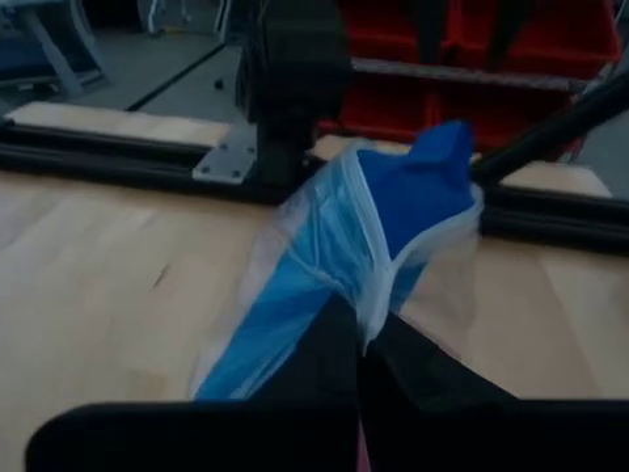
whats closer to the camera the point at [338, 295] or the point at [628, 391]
point at [338, 295]
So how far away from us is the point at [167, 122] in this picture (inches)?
21.6
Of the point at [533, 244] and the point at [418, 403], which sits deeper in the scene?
point at [533, 244]
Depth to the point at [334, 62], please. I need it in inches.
12.7
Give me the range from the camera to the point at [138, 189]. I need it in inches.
16.2
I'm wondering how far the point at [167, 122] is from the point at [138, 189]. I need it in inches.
6.8
